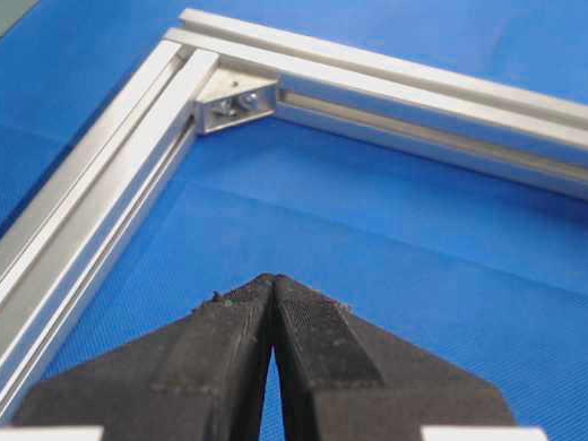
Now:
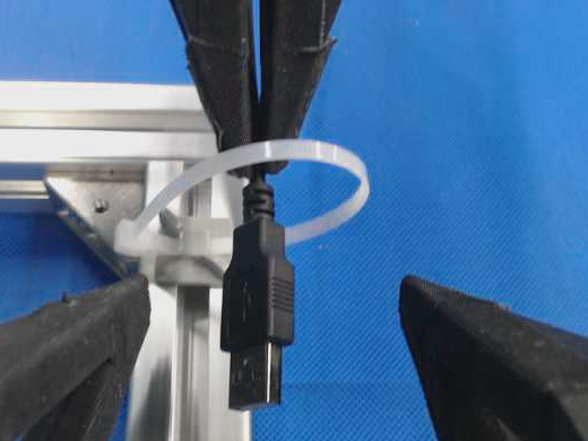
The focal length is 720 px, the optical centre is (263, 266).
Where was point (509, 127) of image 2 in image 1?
out of view
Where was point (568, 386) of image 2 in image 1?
on the gripper
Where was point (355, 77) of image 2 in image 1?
out of view
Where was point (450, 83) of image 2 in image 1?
out of view
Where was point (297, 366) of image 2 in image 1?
out of view
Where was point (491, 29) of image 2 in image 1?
out of view
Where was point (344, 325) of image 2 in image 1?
out of view
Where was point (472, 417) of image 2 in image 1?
on the gripper
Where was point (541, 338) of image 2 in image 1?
on the gripper
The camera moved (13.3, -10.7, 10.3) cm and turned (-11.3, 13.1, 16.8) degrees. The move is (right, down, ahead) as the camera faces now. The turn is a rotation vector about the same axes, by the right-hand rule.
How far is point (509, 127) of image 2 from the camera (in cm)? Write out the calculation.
In image 1: out of view, so can't triangulate
Estimated depth ≈ 26.1 cm
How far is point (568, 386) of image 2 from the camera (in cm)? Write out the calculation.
In image 1: it moves with the camera, so can't triangulate
Estimated depth ≈ 8.5 cm
